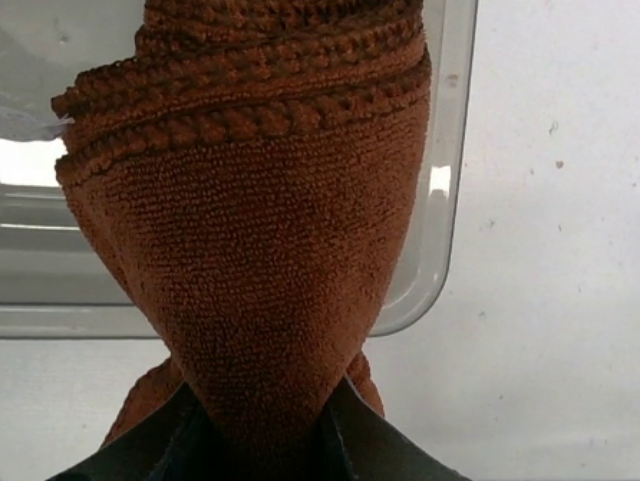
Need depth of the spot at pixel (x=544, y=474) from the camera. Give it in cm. 45.4 cm
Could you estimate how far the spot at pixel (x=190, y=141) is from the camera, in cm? 8.9 cm
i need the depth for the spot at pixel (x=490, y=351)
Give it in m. 0.425 m
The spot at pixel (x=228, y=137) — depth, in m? 0.089 m
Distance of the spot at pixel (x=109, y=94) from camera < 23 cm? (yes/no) yes
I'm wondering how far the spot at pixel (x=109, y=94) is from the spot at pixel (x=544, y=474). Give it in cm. 47.5 cm
